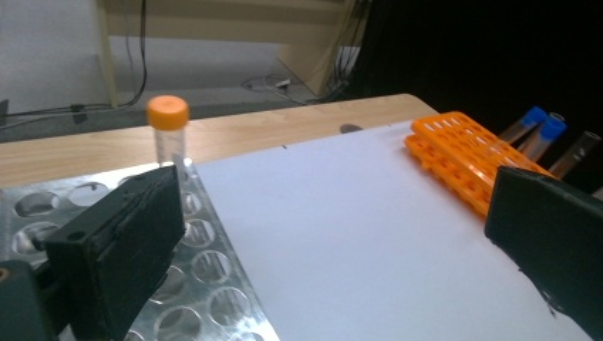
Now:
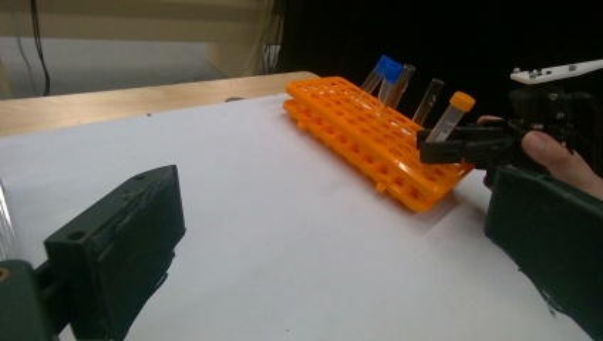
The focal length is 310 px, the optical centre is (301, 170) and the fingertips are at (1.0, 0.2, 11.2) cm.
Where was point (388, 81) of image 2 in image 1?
[545, 139]
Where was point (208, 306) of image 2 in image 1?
out of view
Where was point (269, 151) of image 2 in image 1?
[397, 193]
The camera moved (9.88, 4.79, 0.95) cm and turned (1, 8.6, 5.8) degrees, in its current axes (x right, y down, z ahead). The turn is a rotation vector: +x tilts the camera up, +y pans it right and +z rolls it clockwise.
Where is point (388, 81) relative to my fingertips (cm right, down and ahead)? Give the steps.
Match in image 1: (545, 139)
Lens distortion: small
Corrected for the turn = (545, 139) rotated by (-1, -8.6, -5.8) degrees = (473, 127)
Parallax in x = 473 − 388 = 85 px
Pixels from centre = 473 − 301 = 172 px
Depth = (focal length × move right − pixels from centre × move ahead) ÷ parallax = (310 × 9.88 − 172 × 0.95) ÷ 85 = (3062.8 − 163.4) ÷ 85 = 2899.4 ÷ 85 = 34.1 cm
Right of the camera = (x − centre x) × depth ÷ focal length = (388 − 301) × 34.1 ÷ 310 = 9.6 cm
Down from the camera = (y − centre y) × depth ÷ focal length = (81 − 170) × 34.1 ÷ 310 = -9.8 cm
Offset = (right, down, depth) − fingertips = (9.6, -9.8, 34.1) − (1.0, 0.2, 11.2) = (8.6, -10.0, 22.9) cm
If I closed now, would that point be between the fingertips? no
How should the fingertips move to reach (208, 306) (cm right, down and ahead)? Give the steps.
Match in image 1: out of view, so can't triangulate
Estimated depth ≈ 20.8 cm
Right of the camera = (x − centre x) × depth ÷ focal length = (208 − 301) × 20.8 ÷ 310 = -6.2 cm
Down from the camera = (y − centre y) × depth ÷ focal length = (306 − 170) × 20.8 ÷ 310 = 9.1 cm
Offset = (right, down, depth) − fingertips = (-6.2, 9.1, 20.8) − (1.0, 0.2, 11.2) = (-7.2, 8.9, 9.6) cm
If I closed now, would that point be between the fingertips? no
